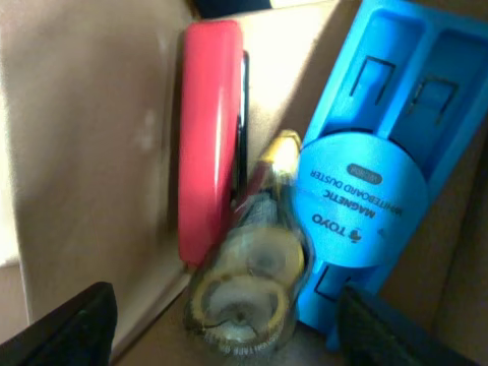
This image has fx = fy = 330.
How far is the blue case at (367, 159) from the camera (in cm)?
11.6
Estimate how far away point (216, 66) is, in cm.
13.2
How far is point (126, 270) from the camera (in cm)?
14.3
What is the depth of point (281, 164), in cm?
12.4
